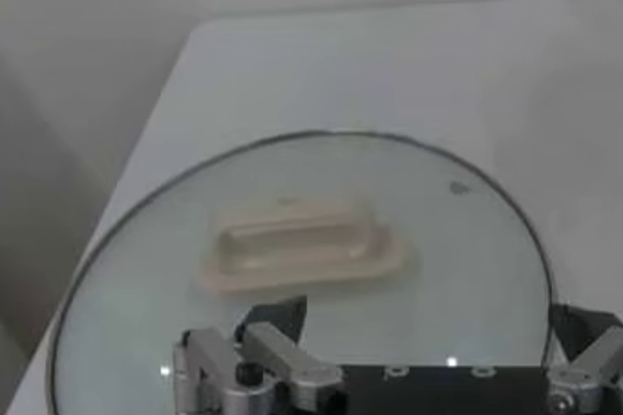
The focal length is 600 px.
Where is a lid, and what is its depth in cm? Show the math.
Position in the image: (454, 308)
Endpoints: (48, 392), (515, 205)
Apparent size = √((515 − 48)² + (392 − 205)²) = 503 px
Physical size ≈ 27.9 cm
Distance from the camera = focal length × physical size / apparent size = 600 × 27.9 / 503 = 33.3 cm
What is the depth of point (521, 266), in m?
0.344
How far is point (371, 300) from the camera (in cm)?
33.4
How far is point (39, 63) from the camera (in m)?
0.612
